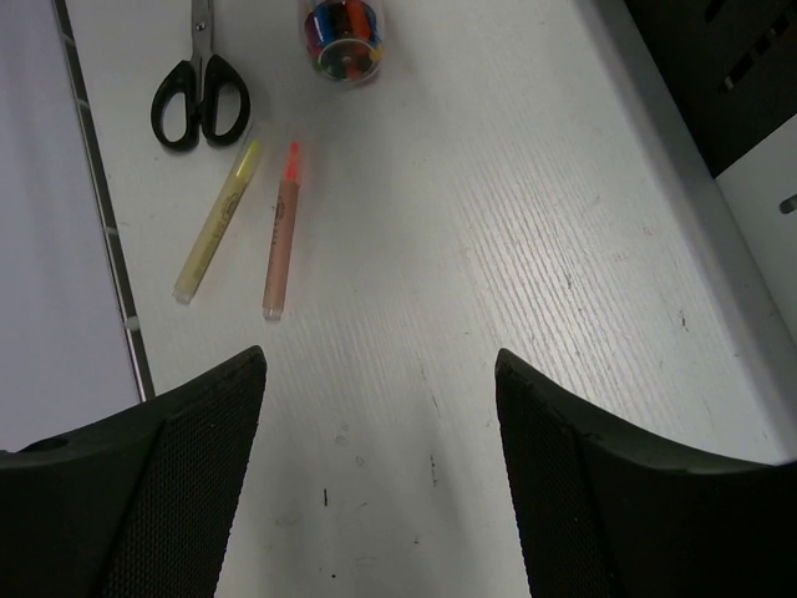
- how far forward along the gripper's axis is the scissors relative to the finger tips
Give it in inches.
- 9.0 inches from the fingertips.
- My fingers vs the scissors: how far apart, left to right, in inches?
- Close to 4.9 inches to the left.
